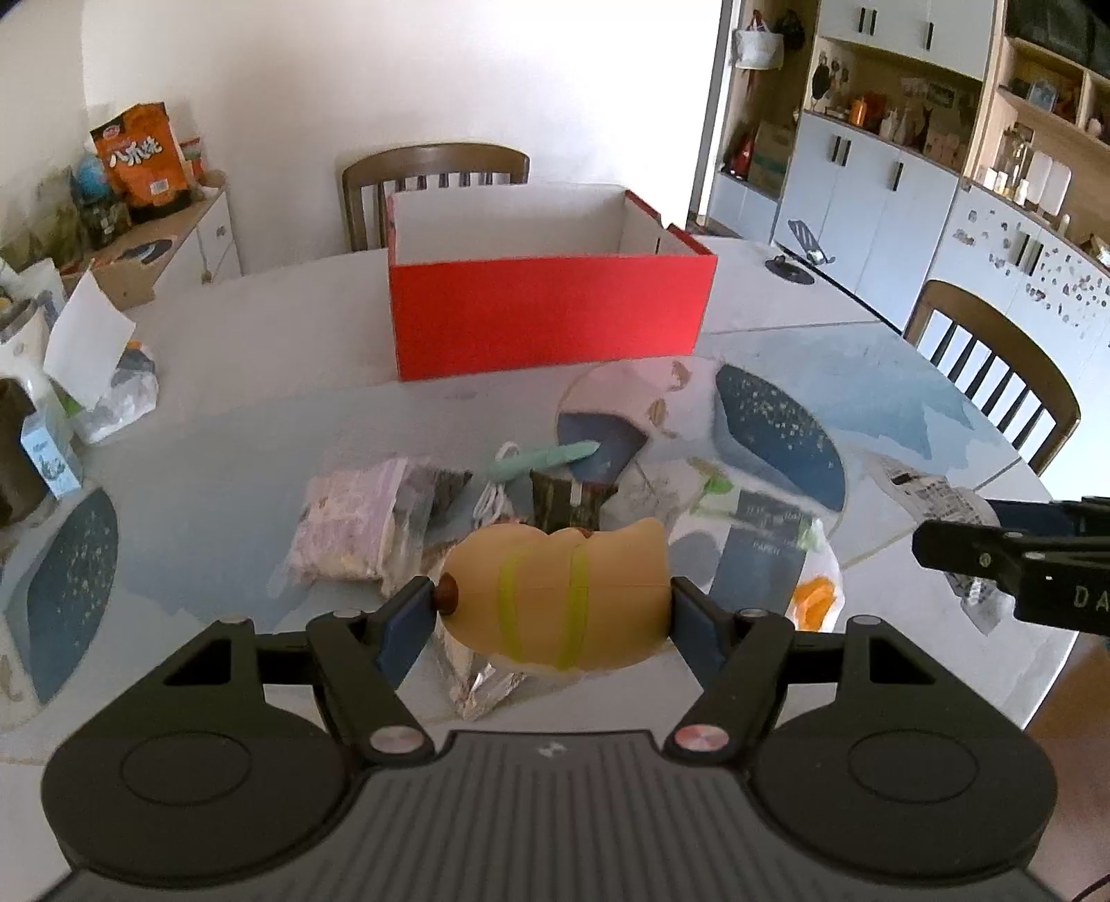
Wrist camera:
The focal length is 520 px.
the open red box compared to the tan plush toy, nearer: the tan plush toy
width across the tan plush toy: 3.9 centimetres
